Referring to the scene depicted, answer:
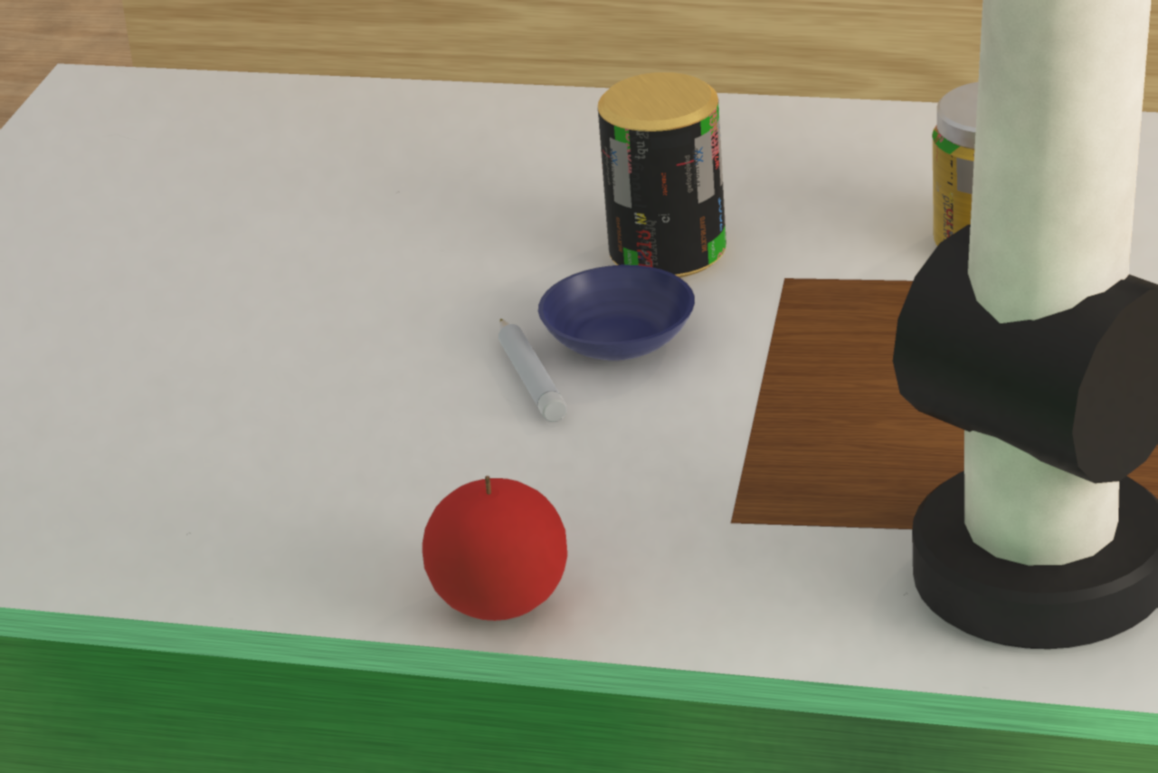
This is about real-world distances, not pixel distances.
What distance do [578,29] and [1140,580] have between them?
0.875 metres

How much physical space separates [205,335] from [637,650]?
43.5 cm

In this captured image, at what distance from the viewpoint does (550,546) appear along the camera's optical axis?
1.561 m

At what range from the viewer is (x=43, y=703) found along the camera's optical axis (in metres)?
1.326

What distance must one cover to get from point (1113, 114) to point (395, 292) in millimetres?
602

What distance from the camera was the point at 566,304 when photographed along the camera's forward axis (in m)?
1.836

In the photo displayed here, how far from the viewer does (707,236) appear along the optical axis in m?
1.874

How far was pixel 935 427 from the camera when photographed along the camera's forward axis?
1.717m

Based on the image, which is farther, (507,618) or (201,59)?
(201,59)

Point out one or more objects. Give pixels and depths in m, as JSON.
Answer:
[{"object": "can", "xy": [662, 173], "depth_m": 1.840}]

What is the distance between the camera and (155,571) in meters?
1.652

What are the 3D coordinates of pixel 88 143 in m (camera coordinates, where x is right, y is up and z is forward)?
(-0.340, 0.168, 2.103)

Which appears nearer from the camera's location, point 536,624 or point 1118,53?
point 1118,53

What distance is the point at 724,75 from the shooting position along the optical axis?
226.1 centimetres

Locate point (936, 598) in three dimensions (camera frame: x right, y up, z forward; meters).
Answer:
(0.183, -0.109, 1.554)

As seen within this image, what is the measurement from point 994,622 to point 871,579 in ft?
0.291

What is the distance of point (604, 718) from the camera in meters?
1.253

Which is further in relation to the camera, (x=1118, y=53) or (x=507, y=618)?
(x=507, y=618)
